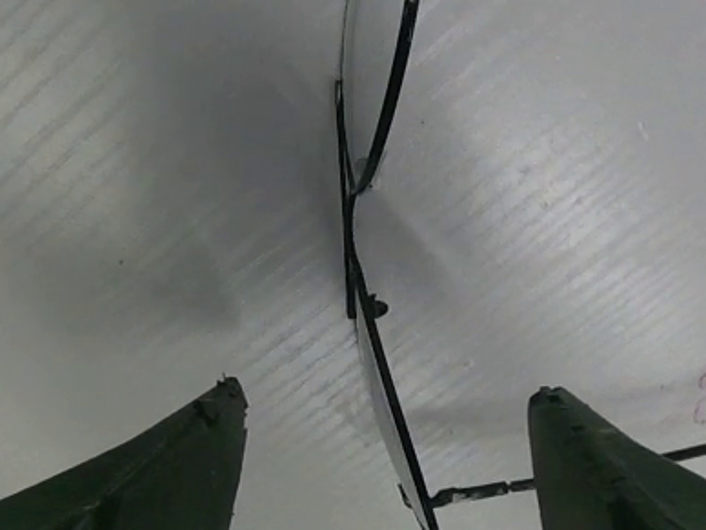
Q1. How far apart are the spot at (x=312, y=481) and the spot at (x=401, y=529) in real space, point to point in inches? Just the number.
A1. 1.3

Q2. I'm trying to tell which is farther from the camera, the spot at (x=312, y=481) or the spot at (x=237, y=432).
A2. spot at (x=312, y=481)

Q3. I'd like the distance from the camera to the spot at (x=601, y=219). (Unit: inches) Just the number.
A3. 6.8

